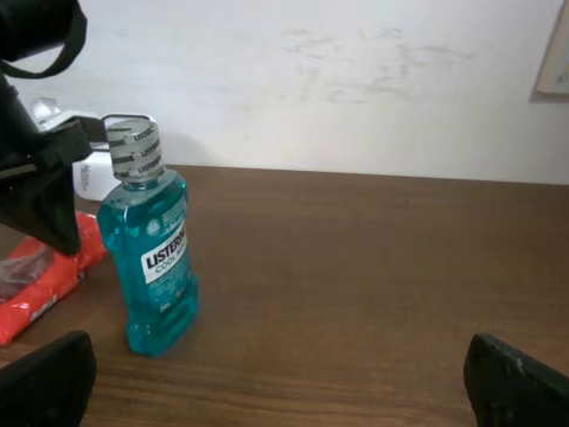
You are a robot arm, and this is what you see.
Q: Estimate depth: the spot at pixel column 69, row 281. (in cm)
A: 35.9
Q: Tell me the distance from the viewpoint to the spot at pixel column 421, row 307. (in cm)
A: 35.9
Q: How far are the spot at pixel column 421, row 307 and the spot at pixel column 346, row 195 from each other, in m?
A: 0.236
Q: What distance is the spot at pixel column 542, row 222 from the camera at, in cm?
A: 51.1
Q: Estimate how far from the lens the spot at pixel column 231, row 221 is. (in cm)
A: 48.6
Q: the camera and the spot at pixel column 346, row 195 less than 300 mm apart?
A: nope
